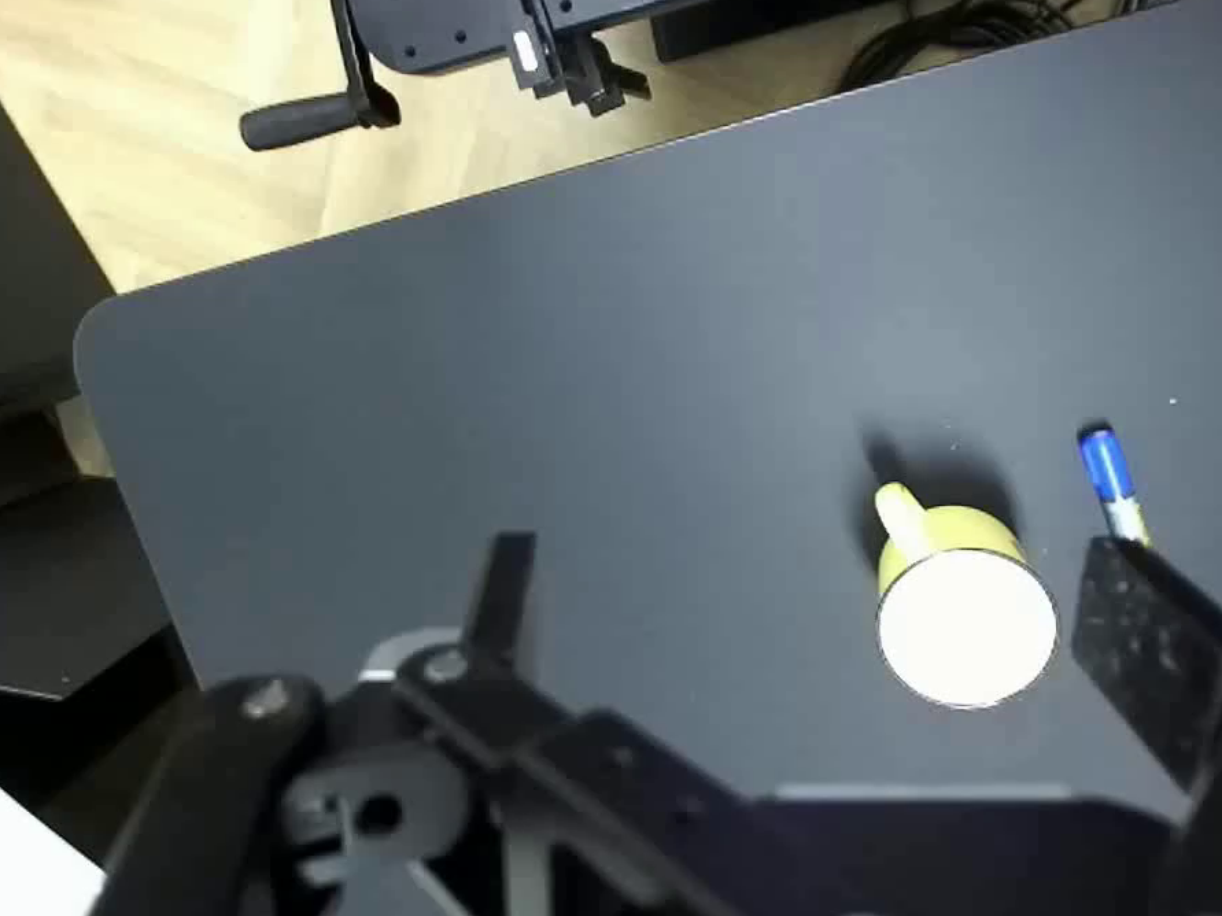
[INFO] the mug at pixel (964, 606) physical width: 8.7 cm
